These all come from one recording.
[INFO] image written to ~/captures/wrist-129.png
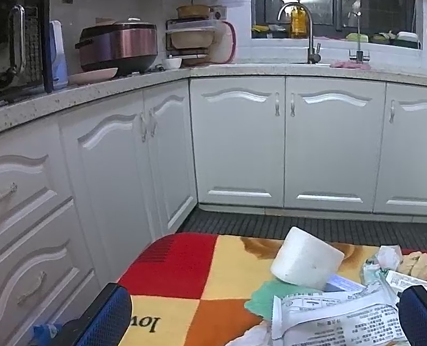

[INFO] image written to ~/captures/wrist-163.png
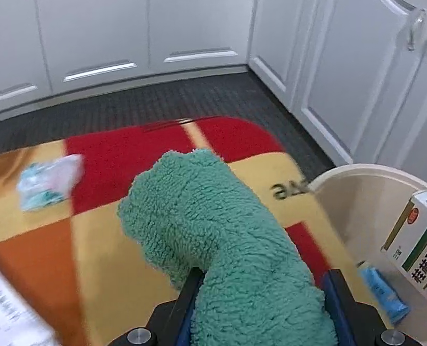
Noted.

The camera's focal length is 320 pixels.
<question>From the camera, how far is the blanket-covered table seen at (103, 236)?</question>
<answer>The photo places the blanket-covered table seen at (103, 236) at a depth of 0.236 meters.</answer>
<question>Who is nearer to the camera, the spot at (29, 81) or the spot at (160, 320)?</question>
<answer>Comparing the spot at (29, 81) and the spot at (160, 320), the smaller distance from the camera belongs to the spot at (160, 320).</answer>
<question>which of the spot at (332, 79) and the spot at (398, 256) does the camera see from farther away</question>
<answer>Between the spot at (332, 79) and the spot at (398, 256), the object deeper in the scene is the spot at (332, 79).</answer>
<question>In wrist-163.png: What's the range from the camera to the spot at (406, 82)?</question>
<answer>From the look of it, the spot at (406, 82) is 0.629 meters from the camera.</answer>
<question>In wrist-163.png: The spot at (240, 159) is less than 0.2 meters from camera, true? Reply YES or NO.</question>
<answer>NO</answer>
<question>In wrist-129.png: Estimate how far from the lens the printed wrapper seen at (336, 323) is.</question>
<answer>The distance from the camera to the printed wrapper seen at (336, 323) comes out to 0.230 meters.</answer>
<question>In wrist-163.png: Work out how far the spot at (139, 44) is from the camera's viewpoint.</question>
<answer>From where the picture was taken, the spot at (139, 44) is about 1.273 meters away.</answer>
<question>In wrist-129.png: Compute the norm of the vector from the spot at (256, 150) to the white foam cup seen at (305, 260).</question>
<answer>The real-world distance between the spot at (256, 150) and the white foam cup seen at (305, 260) is approximately 1.216 meters.</answer>
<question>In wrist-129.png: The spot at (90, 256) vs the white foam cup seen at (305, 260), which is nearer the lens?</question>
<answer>Between the white foam cup seen at (305, 260) and the spot at (90, 256), the nearer to the camera turns out to be the white foam cup seen at (305, 260).</answer>
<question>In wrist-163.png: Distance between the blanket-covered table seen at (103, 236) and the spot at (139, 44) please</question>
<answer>The actual distance between the blanket-covered table seen at (103, 236) and the spot at (139, 44) is close to 1.221 meters.</answer>
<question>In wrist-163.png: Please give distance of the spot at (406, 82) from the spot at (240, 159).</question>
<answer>Between the spot at (406, 82) and the spot at (240, 159), the distance is 0.569 meters.</answer>
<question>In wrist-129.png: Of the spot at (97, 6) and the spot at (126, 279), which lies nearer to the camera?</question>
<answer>From the camera's viewpoint, the closer of the spot at (97, 6) and the spot at (126, 279) is the spot at (126, 279).</answer>
